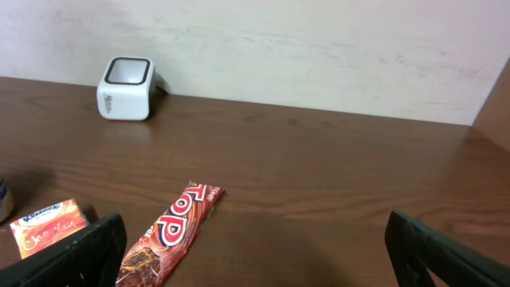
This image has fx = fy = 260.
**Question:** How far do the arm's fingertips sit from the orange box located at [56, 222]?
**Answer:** About 24.4cm

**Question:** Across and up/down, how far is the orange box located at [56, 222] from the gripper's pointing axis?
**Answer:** Left 18.9cm, then down 10.0cm

